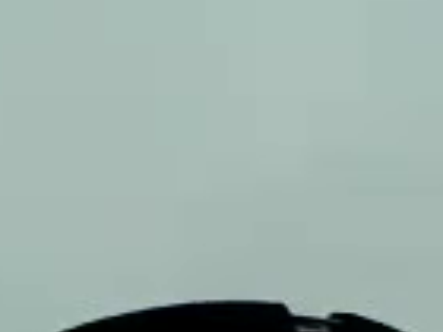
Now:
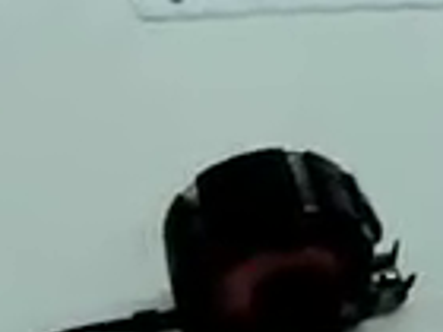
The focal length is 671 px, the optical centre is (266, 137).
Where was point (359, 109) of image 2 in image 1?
out of view
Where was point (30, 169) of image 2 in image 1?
out of view
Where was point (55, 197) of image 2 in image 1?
out of view
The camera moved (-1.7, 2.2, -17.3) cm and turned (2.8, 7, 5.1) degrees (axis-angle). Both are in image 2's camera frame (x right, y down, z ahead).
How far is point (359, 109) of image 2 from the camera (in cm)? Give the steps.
Same point in image 1: out of view, so can't triangulate
Depth: about 43.0 cm
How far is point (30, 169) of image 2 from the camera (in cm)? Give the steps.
Same point in image 1: out of view, so can't triangulate
Depth: about 35.5 cm
